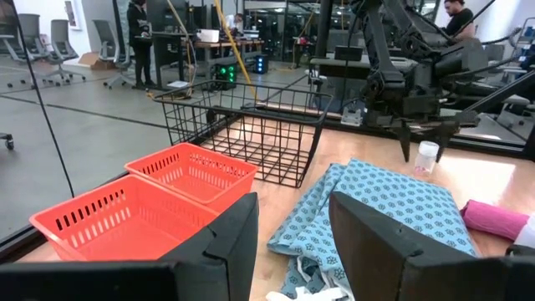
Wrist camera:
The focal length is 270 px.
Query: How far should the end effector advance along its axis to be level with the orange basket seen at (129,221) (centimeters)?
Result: I'd say 20.9 centimeters.
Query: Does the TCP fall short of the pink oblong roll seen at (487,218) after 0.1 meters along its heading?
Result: Yes.
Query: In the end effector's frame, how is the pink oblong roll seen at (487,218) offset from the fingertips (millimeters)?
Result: The gripper should go 288 millimeters right, 154 millimeters down and 220 millimeters forward.
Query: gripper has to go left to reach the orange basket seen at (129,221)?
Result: Yes.
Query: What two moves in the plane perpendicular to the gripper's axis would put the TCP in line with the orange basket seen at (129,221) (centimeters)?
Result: In the tool frame, pointing the fingers straight at the orange basket seen at (129,221) calls for a shift of 19.8 centimeters left and 15.2 centimeters down.
